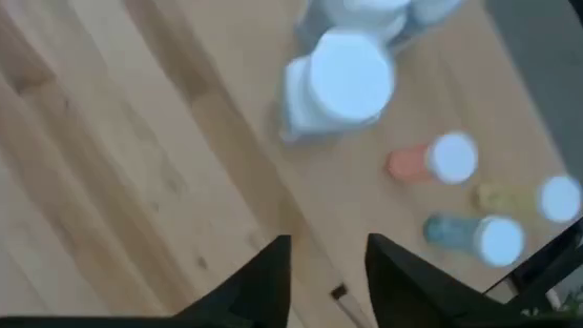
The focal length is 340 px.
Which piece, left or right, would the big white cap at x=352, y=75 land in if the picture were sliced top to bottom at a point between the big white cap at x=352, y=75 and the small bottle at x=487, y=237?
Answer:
left
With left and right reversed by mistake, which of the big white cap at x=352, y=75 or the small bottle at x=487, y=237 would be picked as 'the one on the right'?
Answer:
the big white cap
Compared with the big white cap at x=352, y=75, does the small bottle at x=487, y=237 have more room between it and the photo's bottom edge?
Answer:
no
